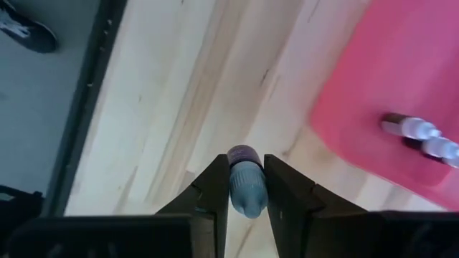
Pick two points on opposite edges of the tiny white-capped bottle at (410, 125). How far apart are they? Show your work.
Physical size ≈ 1.9 cm
Opposite edges: (408, 138), (413, 116)
Apparent size = sqrt((413 - 408)^2 + (138 - 116)^2) = 23 px
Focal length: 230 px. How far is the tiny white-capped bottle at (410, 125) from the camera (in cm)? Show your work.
Distance from the camera = focal length * physical size / apparent size = 230 * 1.9 / 23 = 19.0 cm
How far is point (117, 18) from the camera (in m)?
0.193
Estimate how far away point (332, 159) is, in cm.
23.1
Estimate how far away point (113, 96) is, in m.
0.205
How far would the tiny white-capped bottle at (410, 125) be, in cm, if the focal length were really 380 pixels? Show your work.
Distance from the camera = focal length * physical size / apparent size = 380 * 1.9 / 23 = 31.4 cm
